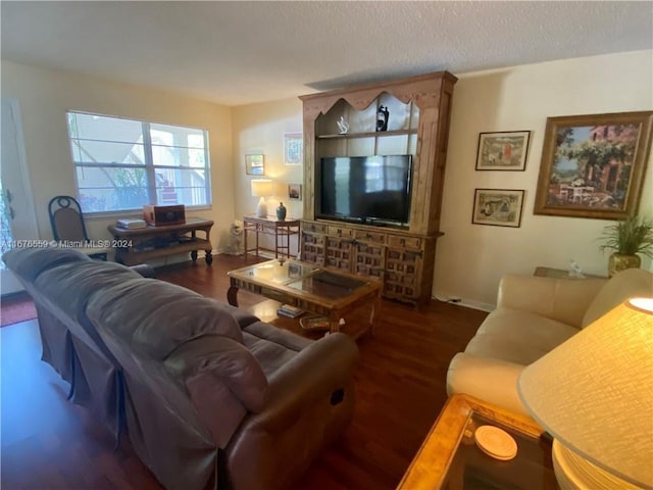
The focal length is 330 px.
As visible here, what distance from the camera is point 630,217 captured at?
8.66ft

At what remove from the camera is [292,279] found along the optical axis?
9.23 ft

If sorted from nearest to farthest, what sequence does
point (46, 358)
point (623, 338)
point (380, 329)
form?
point (623, 338) → point (46, 358) → point (380, 329)

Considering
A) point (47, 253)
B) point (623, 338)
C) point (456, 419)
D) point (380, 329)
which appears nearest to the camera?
point (623, 338)

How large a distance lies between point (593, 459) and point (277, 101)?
16.2 feet

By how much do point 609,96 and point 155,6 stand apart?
3.44 metres

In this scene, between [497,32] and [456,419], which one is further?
[497,32]

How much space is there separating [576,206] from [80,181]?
5.26 metres

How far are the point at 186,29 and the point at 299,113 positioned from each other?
7.43ft

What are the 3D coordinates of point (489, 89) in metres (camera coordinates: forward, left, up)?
(3.11, -1.55, 1.49)

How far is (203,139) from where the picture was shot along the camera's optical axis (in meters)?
5.06

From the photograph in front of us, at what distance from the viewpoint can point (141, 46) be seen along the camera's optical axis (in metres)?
2.70

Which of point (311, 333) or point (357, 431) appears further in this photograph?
point (311, 333)

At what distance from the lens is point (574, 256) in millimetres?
2936

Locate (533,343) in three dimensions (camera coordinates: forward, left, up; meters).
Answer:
(1.81, -1.15, -0.55)

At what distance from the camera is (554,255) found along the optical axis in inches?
119

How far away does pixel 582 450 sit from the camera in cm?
59

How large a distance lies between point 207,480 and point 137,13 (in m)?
2.69

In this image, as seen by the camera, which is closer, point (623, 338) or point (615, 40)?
point (623, 338)

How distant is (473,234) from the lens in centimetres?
339

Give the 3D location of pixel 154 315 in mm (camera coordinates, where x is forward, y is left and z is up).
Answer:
(1009, 533, -220)

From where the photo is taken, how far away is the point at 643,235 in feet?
7.90

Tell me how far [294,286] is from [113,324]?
162 cm
